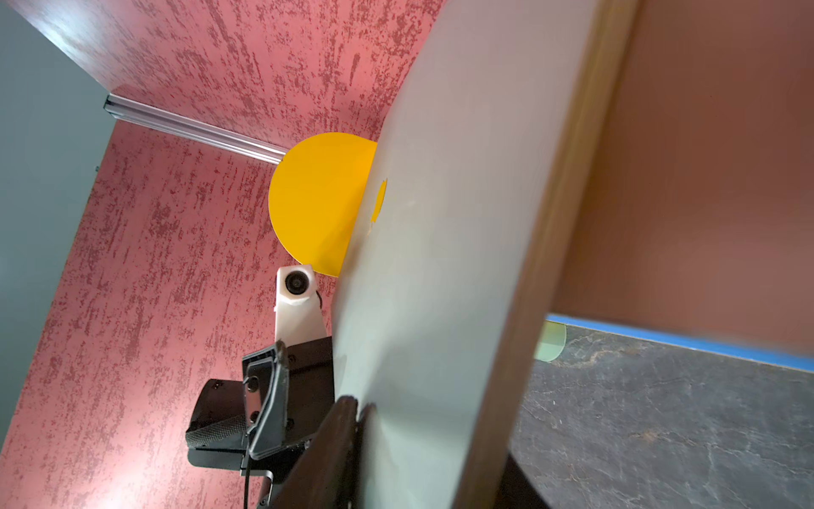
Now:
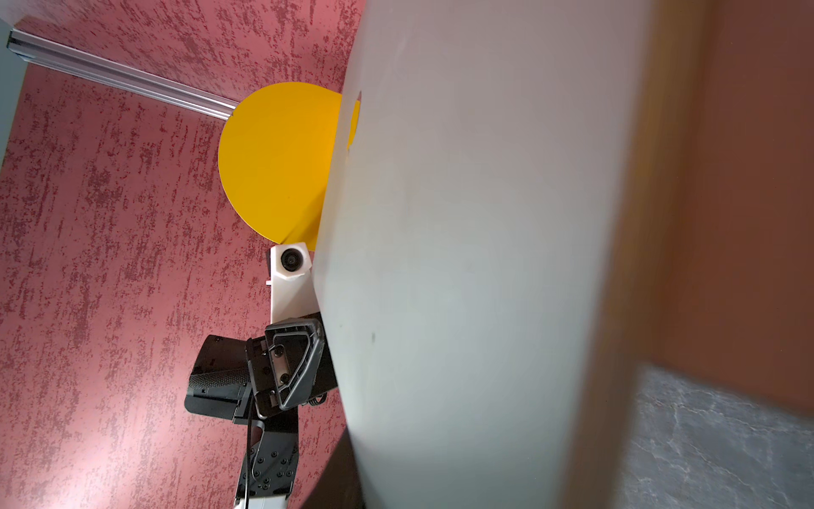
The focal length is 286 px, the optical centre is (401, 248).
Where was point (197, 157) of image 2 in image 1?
[243, 194]
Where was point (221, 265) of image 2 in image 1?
[256, 291]
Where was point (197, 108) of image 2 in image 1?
[246, 152]
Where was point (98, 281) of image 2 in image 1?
[151, 303]
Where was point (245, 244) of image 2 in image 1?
hidden
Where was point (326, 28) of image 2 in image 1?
[363, 88]
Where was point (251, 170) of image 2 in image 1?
[295, 207]
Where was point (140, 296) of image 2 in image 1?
[185, 318]
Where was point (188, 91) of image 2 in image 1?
[240, 139]
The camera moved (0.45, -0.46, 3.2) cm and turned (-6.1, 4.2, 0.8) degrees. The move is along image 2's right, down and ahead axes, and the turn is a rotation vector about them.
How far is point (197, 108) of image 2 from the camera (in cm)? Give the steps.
Same point in image 1: (246, 152)
Lens distortion: small, but non-square pixels can throw off triangulation
Depth by eye ≈ 59.0 cm
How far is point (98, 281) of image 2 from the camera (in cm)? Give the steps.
Same point in image 1: (151, 303)
Lens distortion: small
Without the rotation = (151, 303) rotated by (6.1, -4.2, -0.8) degrees = (117, 278)
Shift in x = 117 - 98 = 19 px
Pixels from centre = 117 - 401 = -284 px
Depth = (focal length · move right - pixels from centre · move ahead) / shift = (286 · 0.45 - (-284) · 3.2) / 19 = (128.7 - (-908.8)) / 19 = 1037.5 / 19 = 54.6 cm
